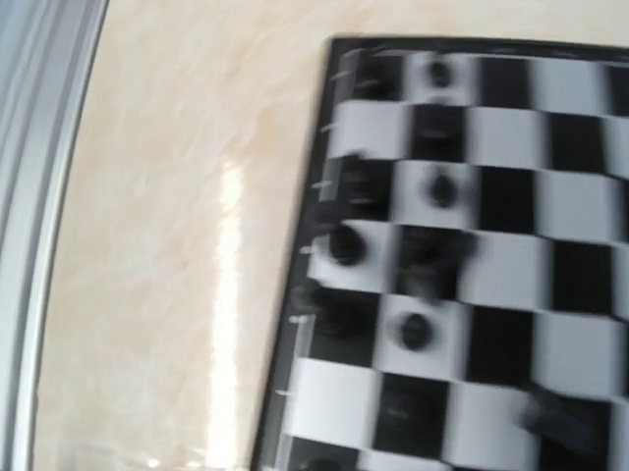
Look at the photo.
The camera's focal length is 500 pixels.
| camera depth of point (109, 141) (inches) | 11 |
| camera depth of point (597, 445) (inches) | 7 |
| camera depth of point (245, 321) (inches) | 9 |
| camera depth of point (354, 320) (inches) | 8 |
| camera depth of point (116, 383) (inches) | 9 |
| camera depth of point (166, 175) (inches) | 11 |
